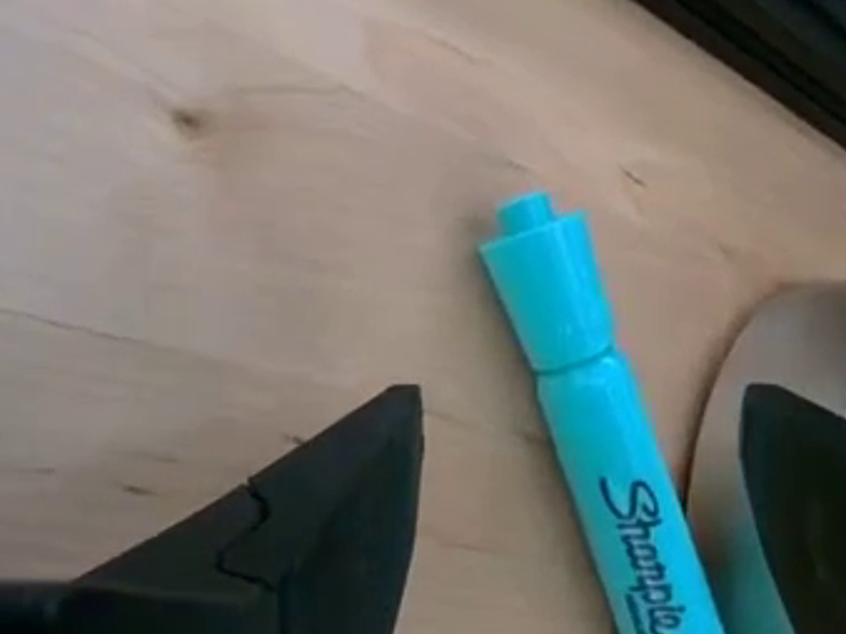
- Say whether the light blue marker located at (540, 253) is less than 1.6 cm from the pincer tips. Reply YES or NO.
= NO
